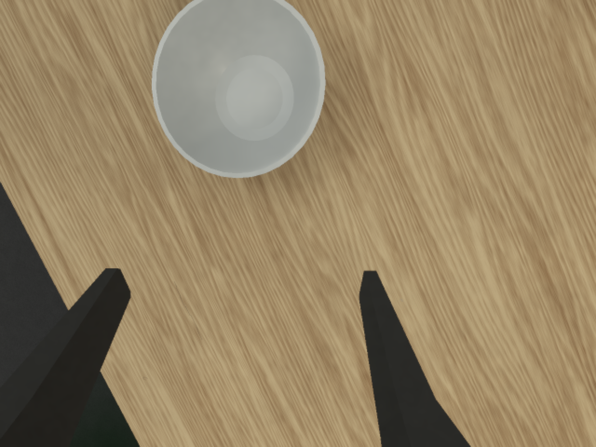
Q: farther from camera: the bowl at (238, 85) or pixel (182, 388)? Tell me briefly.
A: Pixel (182, 388) is farther.
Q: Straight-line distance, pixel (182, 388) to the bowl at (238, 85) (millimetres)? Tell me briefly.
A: I'd say 266 mm.
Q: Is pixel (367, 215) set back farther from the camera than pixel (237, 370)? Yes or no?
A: no
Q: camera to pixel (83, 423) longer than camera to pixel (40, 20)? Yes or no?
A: yes
